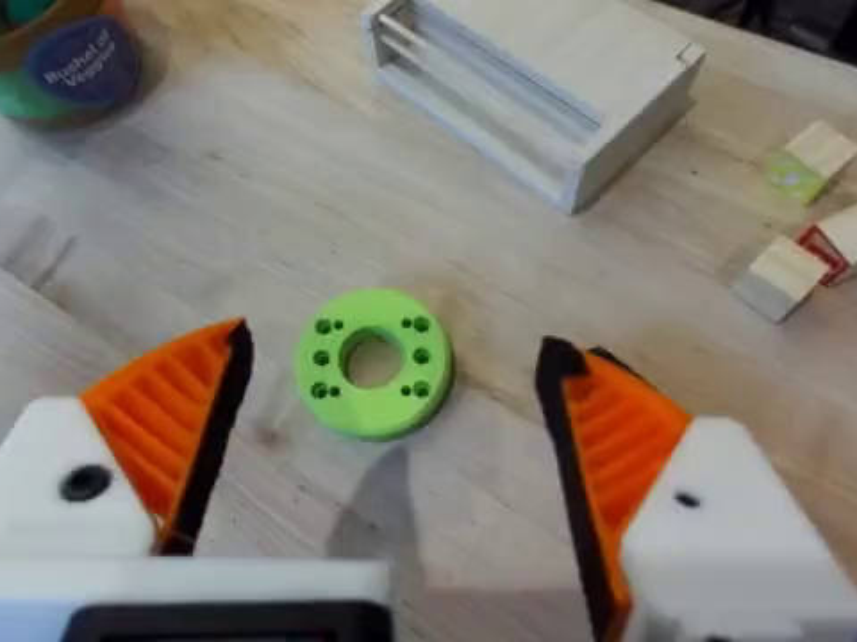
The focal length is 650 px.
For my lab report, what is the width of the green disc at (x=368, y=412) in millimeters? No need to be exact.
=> about 88 mm
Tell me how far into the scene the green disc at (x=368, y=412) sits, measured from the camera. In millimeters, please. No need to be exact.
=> about 356 mm
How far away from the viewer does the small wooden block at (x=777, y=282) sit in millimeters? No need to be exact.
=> about 342 mm
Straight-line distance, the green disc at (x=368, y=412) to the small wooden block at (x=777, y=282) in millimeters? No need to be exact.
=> about 226 mm
